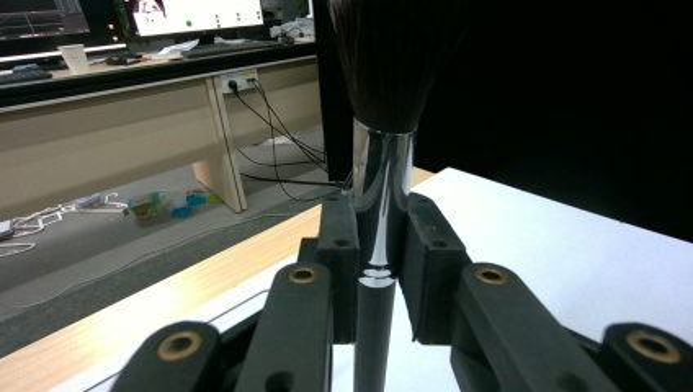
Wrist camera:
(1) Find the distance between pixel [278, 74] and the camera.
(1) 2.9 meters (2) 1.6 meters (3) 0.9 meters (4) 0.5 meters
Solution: (2)
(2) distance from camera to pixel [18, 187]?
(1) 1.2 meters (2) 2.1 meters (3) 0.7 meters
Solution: (1)
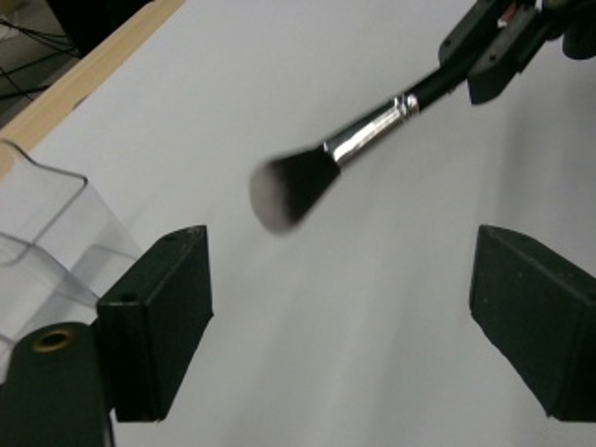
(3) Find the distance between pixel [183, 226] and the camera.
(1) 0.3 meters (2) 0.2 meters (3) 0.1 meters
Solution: (1)
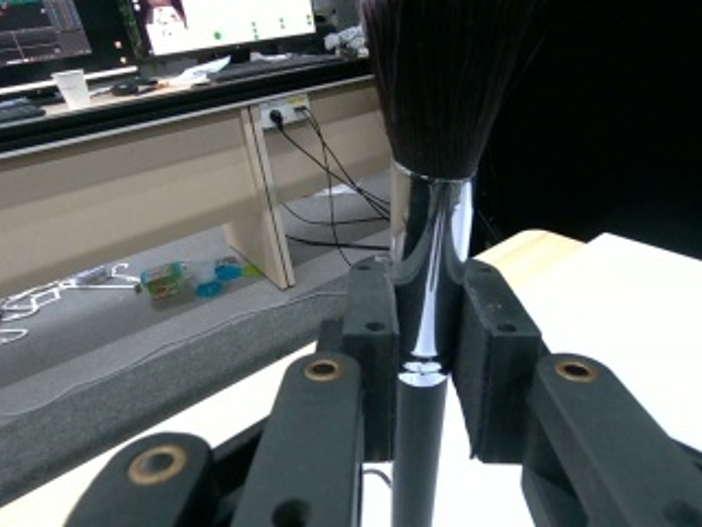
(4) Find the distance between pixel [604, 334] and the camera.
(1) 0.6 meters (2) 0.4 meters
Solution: (2)
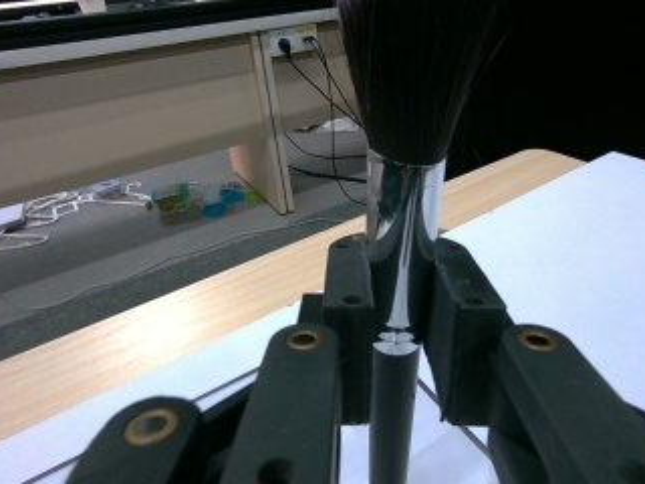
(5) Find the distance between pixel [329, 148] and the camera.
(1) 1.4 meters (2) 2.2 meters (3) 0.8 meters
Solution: (2)
